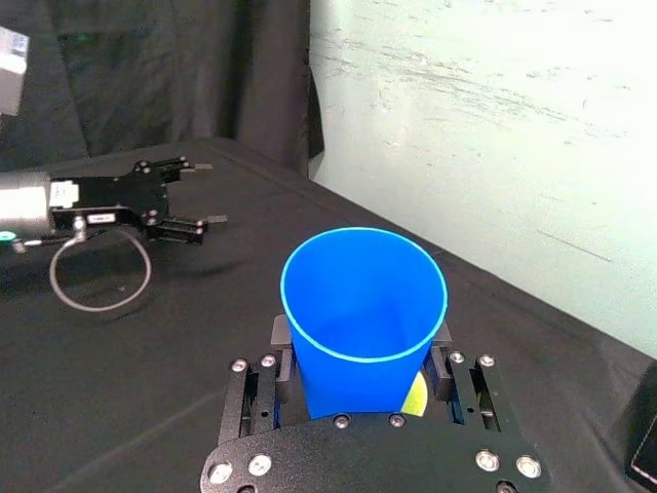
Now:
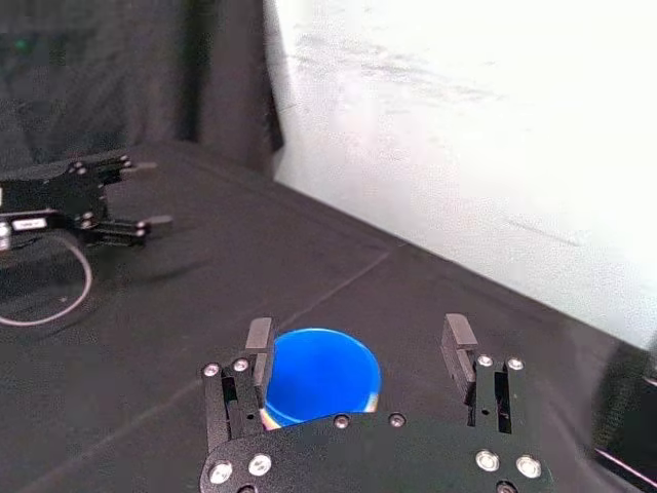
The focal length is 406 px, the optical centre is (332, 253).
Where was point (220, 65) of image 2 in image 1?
[263, 65]
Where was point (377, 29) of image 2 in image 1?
[420, 36]
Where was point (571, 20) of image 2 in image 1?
[620, 36]
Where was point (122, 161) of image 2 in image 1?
[181, 162]
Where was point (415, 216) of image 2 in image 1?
[446, 222]
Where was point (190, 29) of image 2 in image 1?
[237, 30]
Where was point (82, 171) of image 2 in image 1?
[147, 170]
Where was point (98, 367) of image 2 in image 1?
[156, 353]
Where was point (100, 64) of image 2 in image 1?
[152, 62]
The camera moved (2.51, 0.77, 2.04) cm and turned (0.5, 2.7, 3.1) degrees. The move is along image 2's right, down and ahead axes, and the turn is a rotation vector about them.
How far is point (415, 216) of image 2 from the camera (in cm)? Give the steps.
Same point in image 1: (446, 222)
Lens distortion: small
Corrected for the turn = (446, 222) rotated by (-0.5, -2.7, -3.1) degrees = (424, 220)
Shift in x = 424 - 415 = 9 px, too small to triangulate
Depth by eye ≈ 85.0 cm
